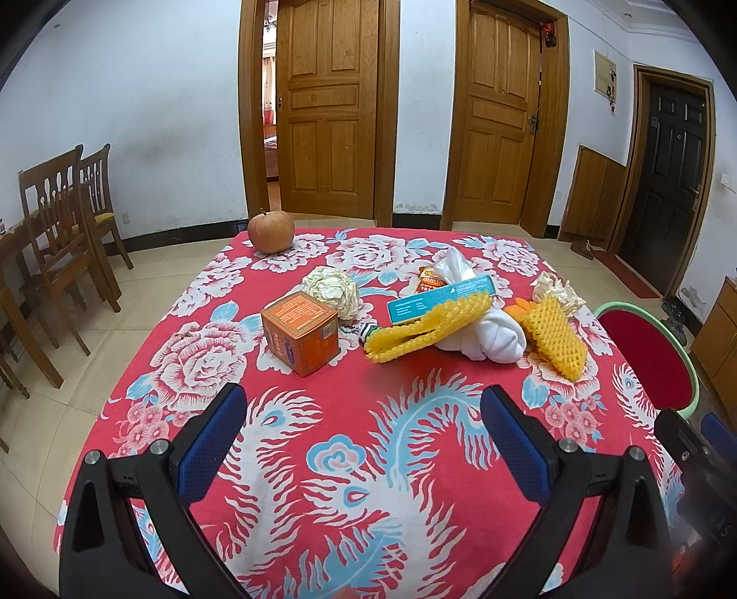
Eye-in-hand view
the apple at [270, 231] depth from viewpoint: 37.5 cm
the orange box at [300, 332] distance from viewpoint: 20.3 cm
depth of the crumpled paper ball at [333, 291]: 25.3 cm
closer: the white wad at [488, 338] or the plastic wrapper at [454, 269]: The white wad
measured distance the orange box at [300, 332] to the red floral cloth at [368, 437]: 9.0 cm
